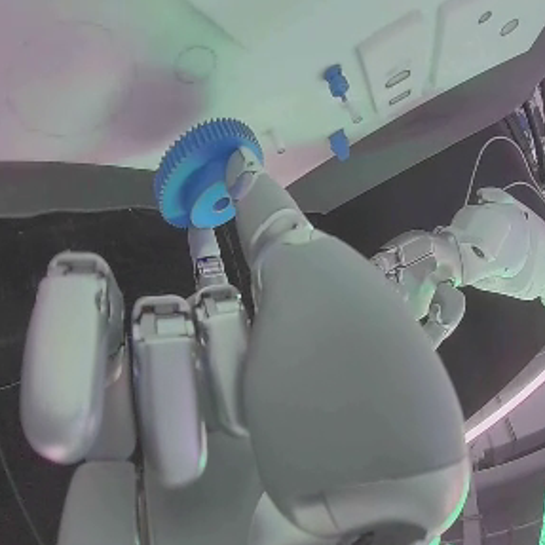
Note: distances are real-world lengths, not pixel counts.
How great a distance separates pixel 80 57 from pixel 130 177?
11.6 centimetres

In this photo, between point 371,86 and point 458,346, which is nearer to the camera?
point 371,86

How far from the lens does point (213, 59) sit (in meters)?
0.119

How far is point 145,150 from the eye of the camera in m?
0.167

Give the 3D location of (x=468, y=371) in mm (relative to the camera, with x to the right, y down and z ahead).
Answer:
(910, 373, 956)

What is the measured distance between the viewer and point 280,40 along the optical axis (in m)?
0.123

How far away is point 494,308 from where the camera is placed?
0.890 meters

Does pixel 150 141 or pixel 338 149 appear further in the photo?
pixel 338 149

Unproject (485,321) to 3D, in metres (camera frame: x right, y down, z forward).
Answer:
(0.956, 0.181, 0.909)

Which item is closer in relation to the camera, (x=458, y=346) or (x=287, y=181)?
(x=287, y=181)

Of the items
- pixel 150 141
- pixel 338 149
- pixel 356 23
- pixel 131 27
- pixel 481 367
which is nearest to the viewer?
pixel 131 27

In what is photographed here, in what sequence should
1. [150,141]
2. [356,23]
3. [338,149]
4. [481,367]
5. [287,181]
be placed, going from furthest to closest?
[481,367] > [287,181] > [338,149] > [150,141] > [356,23]

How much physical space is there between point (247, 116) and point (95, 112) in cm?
11.0

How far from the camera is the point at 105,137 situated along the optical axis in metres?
0.133

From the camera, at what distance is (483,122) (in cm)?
43.0

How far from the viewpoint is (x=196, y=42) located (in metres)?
0.105

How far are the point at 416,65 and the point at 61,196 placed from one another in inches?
12.11

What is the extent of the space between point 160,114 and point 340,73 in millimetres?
130

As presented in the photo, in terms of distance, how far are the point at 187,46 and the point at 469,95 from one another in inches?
15.19

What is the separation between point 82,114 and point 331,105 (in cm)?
19.7

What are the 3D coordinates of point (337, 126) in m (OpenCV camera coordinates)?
(0.070, -0.127, 0.256)

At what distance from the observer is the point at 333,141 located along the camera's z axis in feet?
0.889

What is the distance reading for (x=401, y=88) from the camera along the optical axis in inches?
7.93
